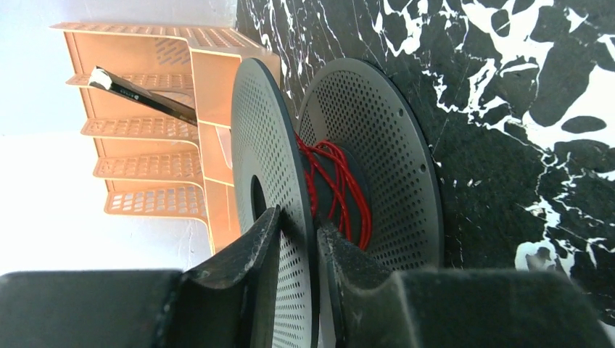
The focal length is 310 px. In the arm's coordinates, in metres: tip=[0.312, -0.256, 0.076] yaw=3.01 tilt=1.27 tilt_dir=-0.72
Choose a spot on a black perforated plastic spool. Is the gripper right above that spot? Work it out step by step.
Black perforated plastic spool: at (355, 112)
Where the gripper would land: (296, 214)
Offset right in the picture ≈ -0.043 m (as if seen from straight overhead; perspective puts the point's pixel right of the landing spot)
Offset up in the picture ≈ 0.041 m
Picture right, in the arm's axes = (cos(yaw), sin(yaw)) = (cos(3.01), sin(3.01)) = (-0.991, 0.131)
Picture up, in the arm's axes = (-sin(yaw), cos(yaw)) = (-0.131, -0.991)
Move = offset right × picture right + offset up × picture up = -0.043 × (-0.991, 0.131) + 0.041 × (-0.131, -0.991) = (0.037, -0.046) m
Goal = tip + move = (0.312, -0.256) + (0.037, -0.046) = (0.349, -0.302) m
Distance to move = √(0.037² + (-0.046)²) = 0.059 m
Lined up (within 0.02 m)? 0.059 ≥ 0.02, so no
